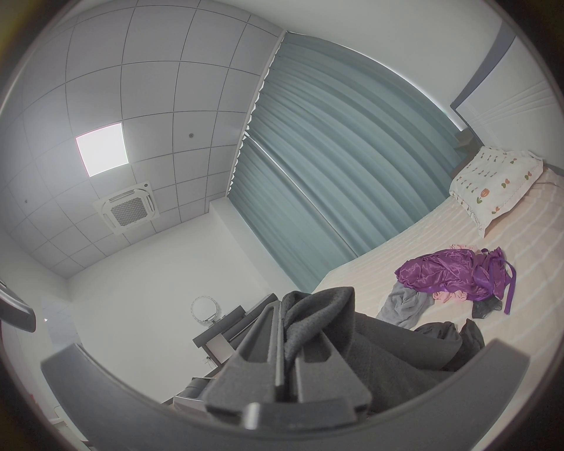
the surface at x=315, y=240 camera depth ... 2.20 m.
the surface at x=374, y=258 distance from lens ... 1.12 m.
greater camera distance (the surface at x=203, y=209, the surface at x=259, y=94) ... The surface at x=203, y=209.
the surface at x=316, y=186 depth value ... 1.85 m.
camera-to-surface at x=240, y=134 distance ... 2.30 m.
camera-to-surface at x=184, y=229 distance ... 3.03 m.
